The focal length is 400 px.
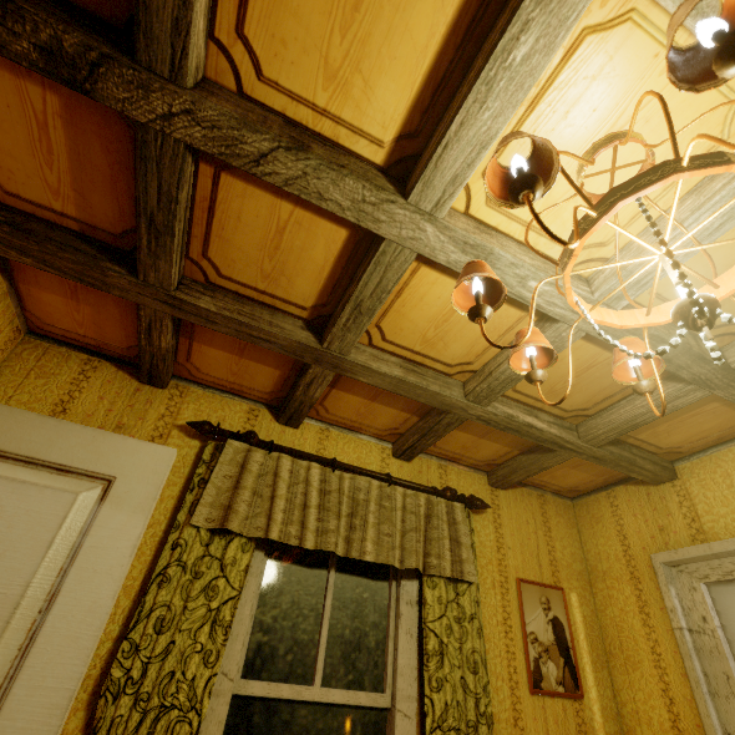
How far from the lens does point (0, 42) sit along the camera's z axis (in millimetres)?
1108

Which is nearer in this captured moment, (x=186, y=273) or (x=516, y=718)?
(x=186, y=273)

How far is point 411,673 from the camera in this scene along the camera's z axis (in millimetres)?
2121

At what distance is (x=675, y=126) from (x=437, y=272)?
2.82 feet

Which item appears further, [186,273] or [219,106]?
[186,273]

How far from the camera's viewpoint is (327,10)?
109cm

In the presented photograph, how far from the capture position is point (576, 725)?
236 centimetres

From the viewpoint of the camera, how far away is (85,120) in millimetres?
1364

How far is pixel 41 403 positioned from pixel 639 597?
152 inches

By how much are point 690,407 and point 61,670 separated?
118 inches

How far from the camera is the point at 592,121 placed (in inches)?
48.2

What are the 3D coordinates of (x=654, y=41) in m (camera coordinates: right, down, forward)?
(0.76, -0.86, 1.07)

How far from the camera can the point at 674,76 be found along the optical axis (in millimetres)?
740

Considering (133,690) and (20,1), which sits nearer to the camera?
(20,1)

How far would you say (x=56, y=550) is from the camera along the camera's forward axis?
1157 millimetres

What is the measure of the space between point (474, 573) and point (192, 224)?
8.00 ft

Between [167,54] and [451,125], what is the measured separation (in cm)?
80

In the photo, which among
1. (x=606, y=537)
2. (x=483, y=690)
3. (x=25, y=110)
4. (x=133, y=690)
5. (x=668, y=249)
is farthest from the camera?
(x=606, y=537)

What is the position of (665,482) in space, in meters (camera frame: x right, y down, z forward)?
(2.09, 0.81, 2.75)

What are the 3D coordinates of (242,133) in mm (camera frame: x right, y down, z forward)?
(-379, -706, 1229)

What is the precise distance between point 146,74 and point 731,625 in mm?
3682

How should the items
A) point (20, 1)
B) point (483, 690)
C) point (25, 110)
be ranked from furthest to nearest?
point (483, 690) > point (25, 110) > point (20, 1)

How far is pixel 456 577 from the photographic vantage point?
2366mm
